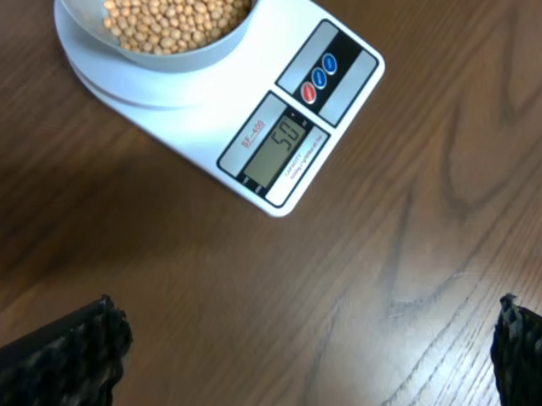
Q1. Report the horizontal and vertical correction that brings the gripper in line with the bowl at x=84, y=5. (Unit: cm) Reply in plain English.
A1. In the plane normal to the approach direction, the tool must move to align with the bowl at x=84, y=5 by 13.5 cm left and 6.9 cm up.

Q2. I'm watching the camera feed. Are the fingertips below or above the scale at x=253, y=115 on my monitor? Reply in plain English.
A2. In the photo, the fingertips are below the scale at x=253, y=115.

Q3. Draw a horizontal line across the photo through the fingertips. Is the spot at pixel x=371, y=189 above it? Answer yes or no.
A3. Yes.

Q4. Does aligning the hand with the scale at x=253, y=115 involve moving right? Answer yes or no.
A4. No

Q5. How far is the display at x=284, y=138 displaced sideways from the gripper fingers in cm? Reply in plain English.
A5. Taken left-right from the claw, the display at x=284, y=138 is located 2.1 cm left.

